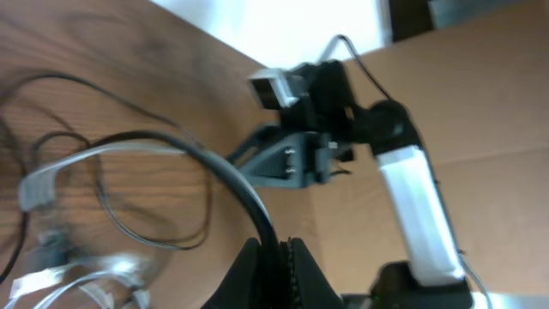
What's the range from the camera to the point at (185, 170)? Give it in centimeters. about 48.4 cm
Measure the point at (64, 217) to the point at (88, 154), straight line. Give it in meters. about 0.074 m
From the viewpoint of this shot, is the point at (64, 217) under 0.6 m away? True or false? true
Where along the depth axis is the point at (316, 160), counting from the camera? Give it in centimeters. about 30.8 cm
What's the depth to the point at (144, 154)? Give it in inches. about 16.2 in
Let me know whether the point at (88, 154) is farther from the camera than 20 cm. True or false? true
